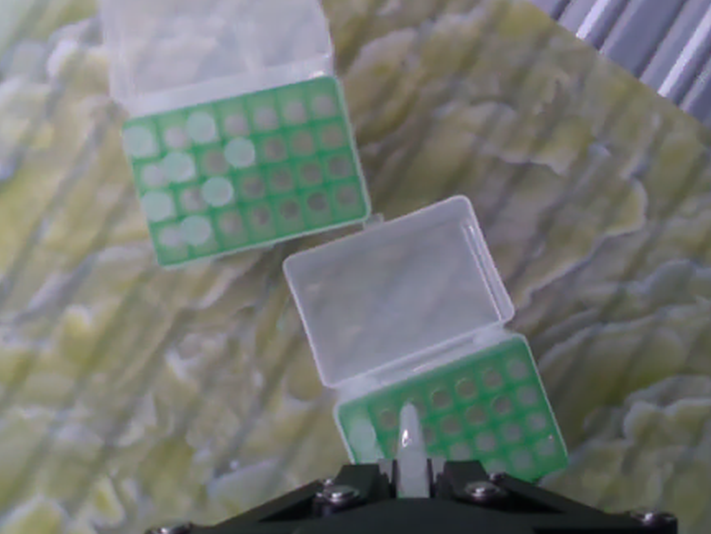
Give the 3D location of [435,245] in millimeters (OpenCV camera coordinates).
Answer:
(61, -16, 562)

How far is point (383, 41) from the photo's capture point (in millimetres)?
555

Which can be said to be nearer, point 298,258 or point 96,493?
point 298,258

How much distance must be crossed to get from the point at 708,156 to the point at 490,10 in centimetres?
20.7

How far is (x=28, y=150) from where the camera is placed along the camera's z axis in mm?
556

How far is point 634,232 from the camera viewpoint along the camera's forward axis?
0.57 m

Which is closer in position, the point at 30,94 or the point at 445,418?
the point at 445,418

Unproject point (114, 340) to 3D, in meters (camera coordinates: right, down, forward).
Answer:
(-0.176, 0.054, 0.567)

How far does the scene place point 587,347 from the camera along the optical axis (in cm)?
57.4

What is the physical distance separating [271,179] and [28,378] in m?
0.27

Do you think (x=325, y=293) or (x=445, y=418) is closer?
(x=445, y=418)

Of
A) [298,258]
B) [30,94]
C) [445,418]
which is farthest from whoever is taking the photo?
[30,94]

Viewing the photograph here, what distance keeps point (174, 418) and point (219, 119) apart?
25.4 centimetres

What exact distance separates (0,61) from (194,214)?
235mm

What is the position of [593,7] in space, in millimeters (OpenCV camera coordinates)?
(183, -200, 560)

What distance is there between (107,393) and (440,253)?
0.27 metres

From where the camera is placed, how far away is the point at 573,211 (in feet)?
1.86

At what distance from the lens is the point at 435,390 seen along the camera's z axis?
44.0 centimetres

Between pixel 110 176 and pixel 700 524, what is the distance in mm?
535

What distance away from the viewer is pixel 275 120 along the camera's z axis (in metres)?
0.42

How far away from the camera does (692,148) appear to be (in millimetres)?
566

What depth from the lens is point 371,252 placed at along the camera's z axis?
1.831 feet

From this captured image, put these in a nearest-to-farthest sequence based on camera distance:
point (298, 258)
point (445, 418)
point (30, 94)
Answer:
point (445, 418)
point (298, 258)
point (30, 94)
